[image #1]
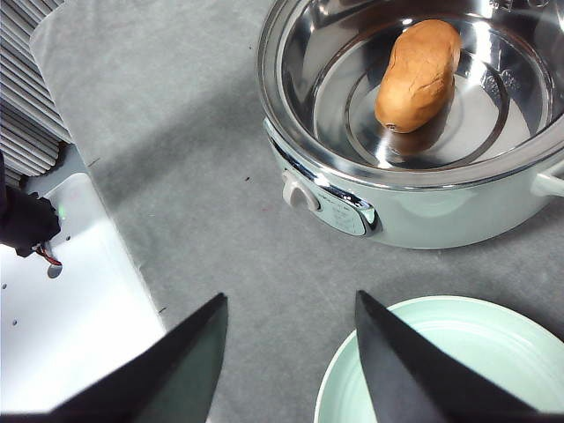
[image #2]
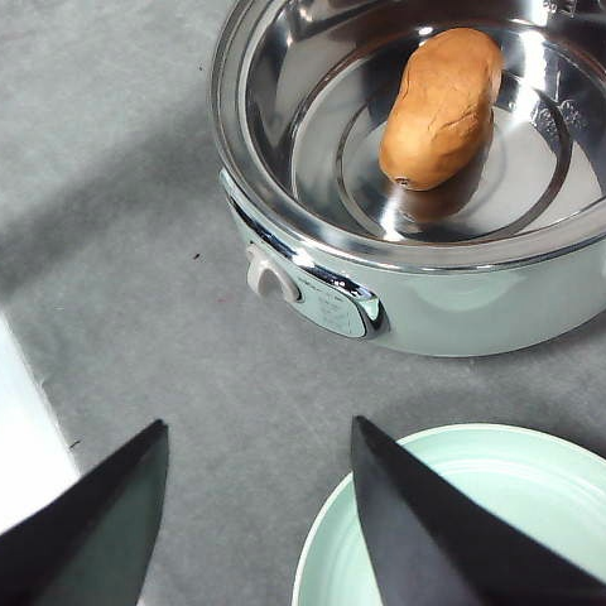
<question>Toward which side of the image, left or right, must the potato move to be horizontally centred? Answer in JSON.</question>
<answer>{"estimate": "left"}</answer>
